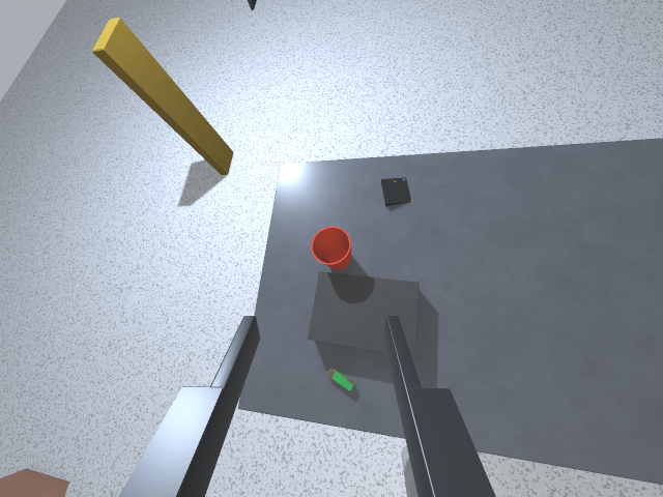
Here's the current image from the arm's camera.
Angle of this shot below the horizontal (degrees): 68
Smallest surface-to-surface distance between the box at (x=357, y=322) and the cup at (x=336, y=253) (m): 0.011
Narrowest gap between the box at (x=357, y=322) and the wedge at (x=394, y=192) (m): 0.175
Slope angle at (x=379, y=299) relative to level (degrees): 0
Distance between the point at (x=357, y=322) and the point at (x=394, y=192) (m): 0.301
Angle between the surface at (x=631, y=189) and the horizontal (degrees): 0
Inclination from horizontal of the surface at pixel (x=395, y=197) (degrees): 13
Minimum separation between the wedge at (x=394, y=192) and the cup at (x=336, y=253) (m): 0.131
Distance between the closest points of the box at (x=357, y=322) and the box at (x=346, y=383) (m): 0.045
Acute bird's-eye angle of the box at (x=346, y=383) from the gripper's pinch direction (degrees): 31
